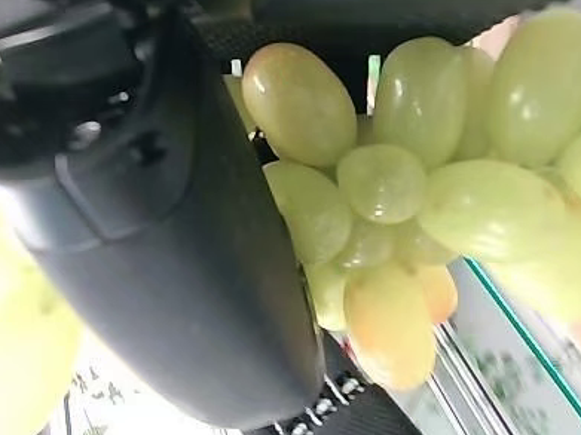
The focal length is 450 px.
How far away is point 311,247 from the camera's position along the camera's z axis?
96 mm

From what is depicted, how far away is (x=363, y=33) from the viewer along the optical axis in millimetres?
88

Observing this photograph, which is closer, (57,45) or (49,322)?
(57,45)

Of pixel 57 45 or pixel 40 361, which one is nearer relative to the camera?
pixel 57 45

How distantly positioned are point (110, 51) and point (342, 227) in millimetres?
61

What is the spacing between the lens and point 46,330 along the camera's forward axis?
9.7cm

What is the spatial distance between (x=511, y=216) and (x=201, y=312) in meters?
0.059

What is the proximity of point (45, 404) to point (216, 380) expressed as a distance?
0.174 feet

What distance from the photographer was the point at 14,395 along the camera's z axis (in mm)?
96

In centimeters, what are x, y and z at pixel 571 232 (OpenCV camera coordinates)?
(5.6, 0.3, 9.1)

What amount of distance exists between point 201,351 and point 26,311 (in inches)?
1.98

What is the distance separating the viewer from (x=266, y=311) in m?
0.074

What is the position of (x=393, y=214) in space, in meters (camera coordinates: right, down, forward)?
(0.022, -0.001, 0.096)

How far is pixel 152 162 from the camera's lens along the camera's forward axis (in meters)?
0.051

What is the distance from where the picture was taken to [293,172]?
0.097 m

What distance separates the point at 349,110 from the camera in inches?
3.86

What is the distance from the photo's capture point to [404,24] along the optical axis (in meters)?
0.083

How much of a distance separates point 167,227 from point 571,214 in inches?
3.16

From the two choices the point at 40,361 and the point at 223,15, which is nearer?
the point at 223,15

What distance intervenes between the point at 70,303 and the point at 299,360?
4.1cm

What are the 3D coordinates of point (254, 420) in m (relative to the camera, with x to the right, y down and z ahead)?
(-0.007, 0.038, 0.088)

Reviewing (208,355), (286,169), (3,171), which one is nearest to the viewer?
(3,171)

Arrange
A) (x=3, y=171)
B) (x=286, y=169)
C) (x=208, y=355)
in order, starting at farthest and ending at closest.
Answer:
1. (x=286, y=169)
2. (x=208, y=355)
3. (x=3, y=171)
